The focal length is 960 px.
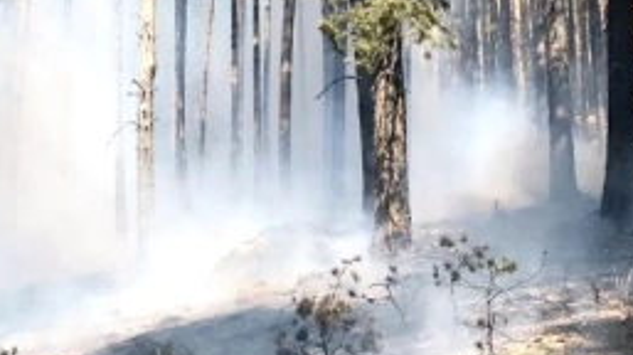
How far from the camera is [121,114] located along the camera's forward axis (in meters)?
37.8

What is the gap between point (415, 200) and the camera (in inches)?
940

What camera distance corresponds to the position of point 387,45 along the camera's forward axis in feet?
35.1

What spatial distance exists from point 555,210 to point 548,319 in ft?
23.8

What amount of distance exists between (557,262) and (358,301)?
8.19 feet

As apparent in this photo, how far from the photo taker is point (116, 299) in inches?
646

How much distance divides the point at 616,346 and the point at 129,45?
41.6 meters

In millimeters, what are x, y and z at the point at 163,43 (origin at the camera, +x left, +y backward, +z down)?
(7877, -49560, -6901)

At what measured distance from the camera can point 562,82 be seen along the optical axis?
17.3 metres

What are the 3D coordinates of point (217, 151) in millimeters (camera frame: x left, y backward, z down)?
(4349, -42334, -1132)

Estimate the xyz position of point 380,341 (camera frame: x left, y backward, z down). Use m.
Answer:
(-0.60, -9.44, 1.58)

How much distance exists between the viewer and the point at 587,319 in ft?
29.2

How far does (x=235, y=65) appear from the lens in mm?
25630

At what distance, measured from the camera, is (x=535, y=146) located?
89.6ft

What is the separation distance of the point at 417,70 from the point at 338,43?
1445 inches

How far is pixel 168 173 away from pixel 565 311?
2853 cm

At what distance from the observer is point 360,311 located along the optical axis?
34.7 ft
